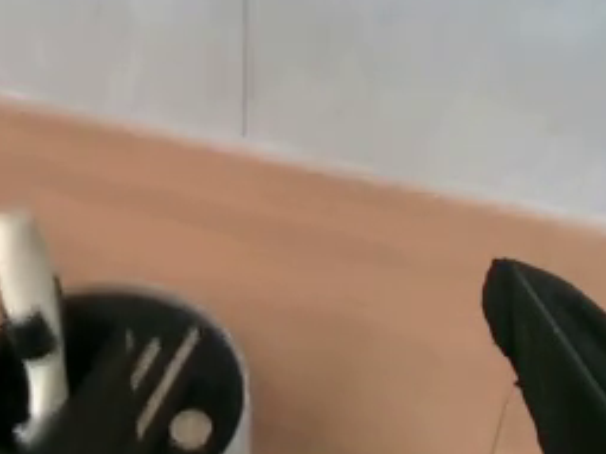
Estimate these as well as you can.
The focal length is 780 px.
Query: Compared with the point at <443, 448>, is the point at <238, 110> farther from the camera? True or false?
Result: True
Query: Say whether the point at <393, 324> sits closer to the lens than the point at <29, 84> does. True or false?
Result: True
Query: How far apart are the point at <443, 448> and the point at <238, 110> in real space, point to point? Reply in plain English.
Result: The real-world distance between the point at <443, 448> and the point at <238, 110> is approximately 42.0 cm.
